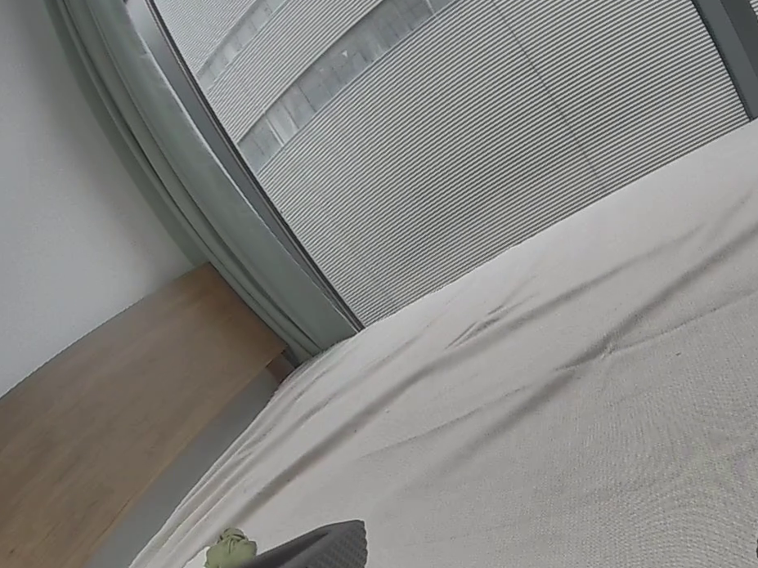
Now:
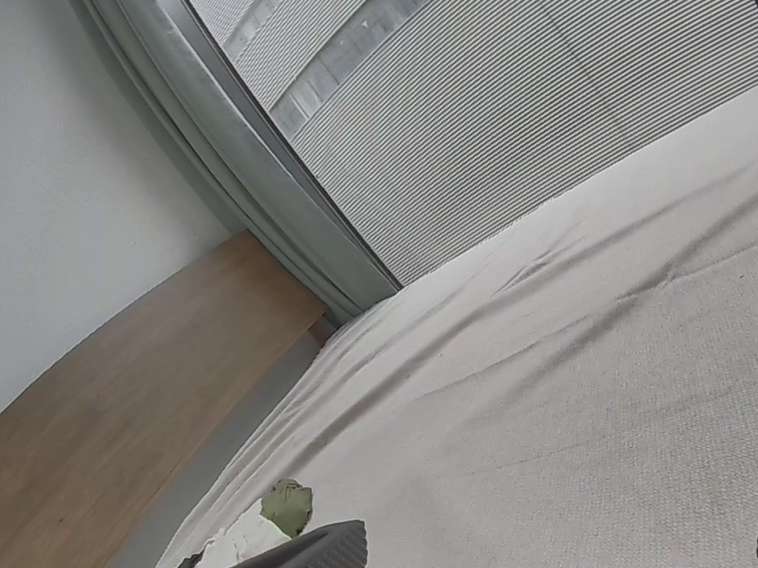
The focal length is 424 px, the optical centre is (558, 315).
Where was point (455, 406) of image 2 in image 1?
[396, 469]
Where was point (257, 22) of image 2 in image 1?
[239, 44]
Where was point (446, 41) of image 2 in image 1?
[414, 83]
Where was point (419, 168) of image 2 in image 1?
[382, 209]
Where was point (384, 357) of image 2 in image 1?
[336, 405]
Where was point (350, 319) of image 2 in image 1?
[309, 358]
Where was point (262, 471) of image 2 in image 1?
[211, 516]
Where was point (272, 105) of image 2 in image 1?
[244, 132]
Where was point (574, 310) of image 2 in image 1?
[516, 376]
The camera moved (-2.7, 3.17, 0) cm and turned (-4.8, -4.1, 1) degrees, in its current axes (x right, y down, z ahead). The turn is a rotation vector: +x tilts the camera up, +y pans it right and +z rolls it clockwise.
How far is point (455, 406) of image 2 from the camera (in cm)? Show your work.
In image 1: (396, 469)
Lens distortion: too large to triangulate
Depth by eye ≈ 42.5 cm
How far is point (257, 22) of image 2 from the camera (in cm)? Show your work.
In image 1: (239, 44)
Lens distortion: too large to triangulate
Depth by eye ≈ 98.9 cm
